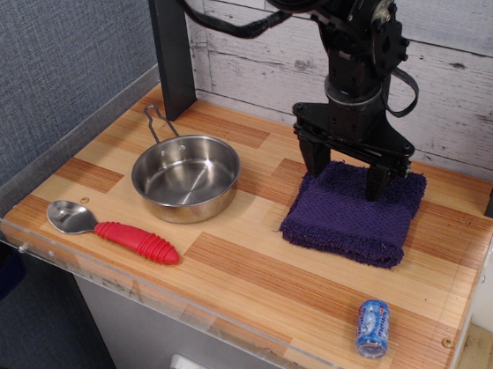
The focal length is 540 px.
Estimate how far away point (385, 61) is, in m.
0.344
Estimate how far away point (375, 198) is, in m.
0.443
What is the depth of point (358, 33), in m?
0.307
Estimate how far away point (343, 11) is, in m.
0.293
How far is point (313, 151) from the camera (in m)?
0.439
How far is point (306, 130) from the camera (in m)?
0.434
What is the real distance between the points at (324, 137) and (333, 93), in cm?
6.5
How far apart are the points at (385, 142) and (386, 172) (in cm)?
2.3
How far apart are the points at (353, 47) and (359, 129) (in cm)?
6.5
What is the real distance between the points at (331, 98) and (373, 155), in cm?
7.1
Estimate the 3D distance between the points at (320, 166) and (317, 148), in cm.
2.8
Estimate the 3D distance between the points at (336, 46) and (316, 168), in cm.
13.3
